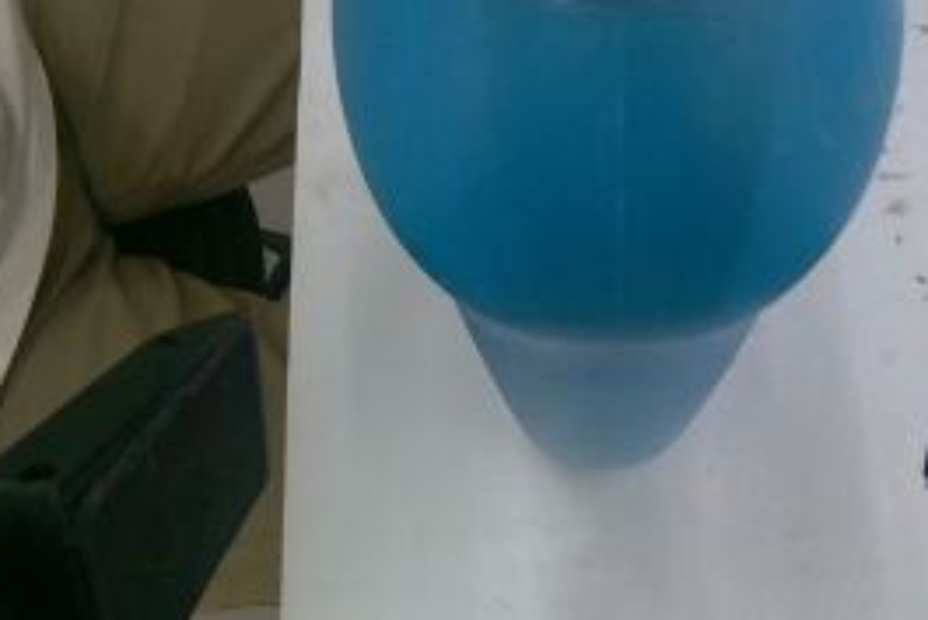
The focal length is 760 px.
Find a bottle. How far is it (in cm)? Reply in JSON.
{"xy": [618, 145], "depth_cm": 5.6}
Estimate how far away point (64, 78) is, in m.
0.387
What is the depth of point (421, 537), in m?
0.213
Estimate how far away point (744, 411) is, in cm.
21.5
